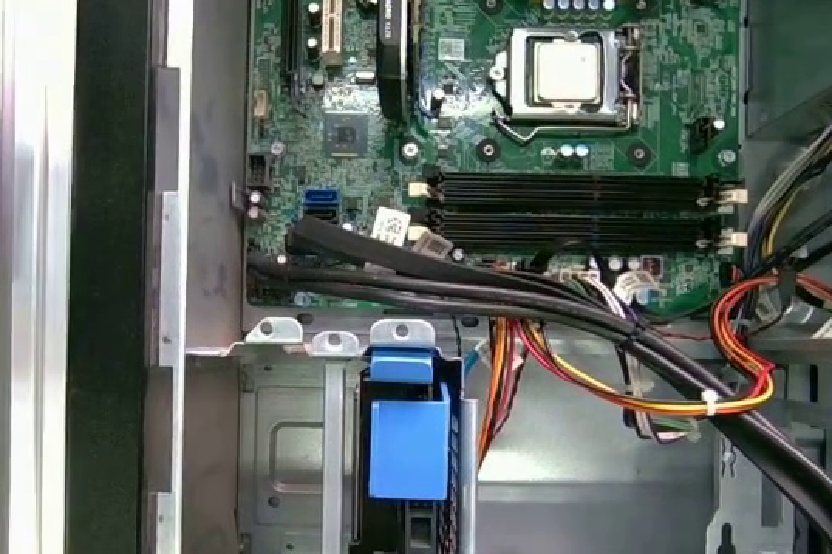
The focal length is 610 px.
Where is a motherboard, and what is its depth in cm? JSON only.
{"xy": [509, 115], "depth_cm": 30.3}
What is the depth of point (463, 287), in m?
0.233
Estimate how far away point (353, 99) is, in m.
0.305
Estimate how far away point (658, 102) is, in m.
0.304
